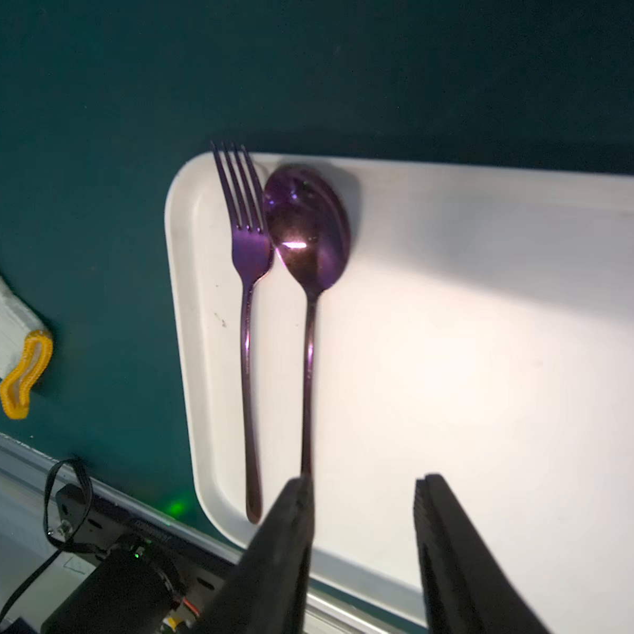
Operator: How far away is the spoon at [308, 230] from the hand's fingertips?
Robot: 10.0 centimeters
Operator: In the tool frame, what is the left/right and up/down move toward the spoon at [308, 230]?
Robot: left by 2.5 centimeters, up by 5.0 centimeters
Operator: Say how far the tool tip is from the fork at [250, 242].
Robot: 12.1 centimeters
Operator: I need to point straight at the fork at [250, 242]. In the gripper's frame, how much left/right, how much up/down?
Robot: left by 5.5 centimeters, up by 4.0 centimeters
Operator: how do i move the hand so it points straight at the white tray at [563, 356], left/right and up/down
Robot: right by 7.7 centimeters, up by 1.0 centimeters
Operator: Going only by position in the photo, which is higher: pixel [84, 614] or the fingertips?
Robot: the fingertips
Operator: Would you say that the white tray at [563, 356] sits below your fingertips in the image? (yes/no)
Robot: no
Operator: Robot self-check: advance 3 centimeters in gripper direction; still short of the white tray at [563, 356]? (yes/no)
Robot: yes
